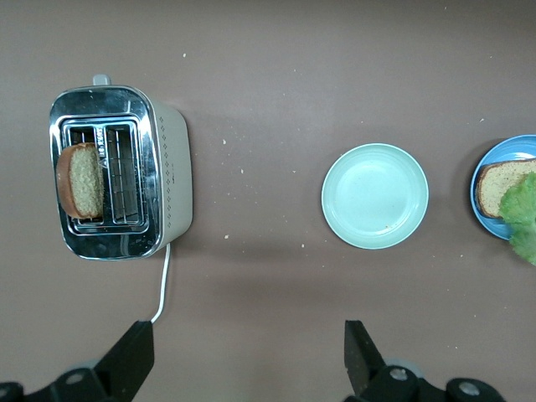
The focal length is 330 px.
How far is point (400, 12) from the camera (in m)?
0.587
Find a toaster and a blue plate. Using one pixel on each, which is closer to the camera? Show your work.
Toaster: at (138, 134), depth ≈ 44.9 cm
Blue plate: at (374, 188), depth ≈ 61.9 cm
Comparison: 44.9 < 61.9
Answer: toaster
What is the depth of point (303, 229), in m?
0.640
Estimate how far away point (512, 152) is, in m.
0.602
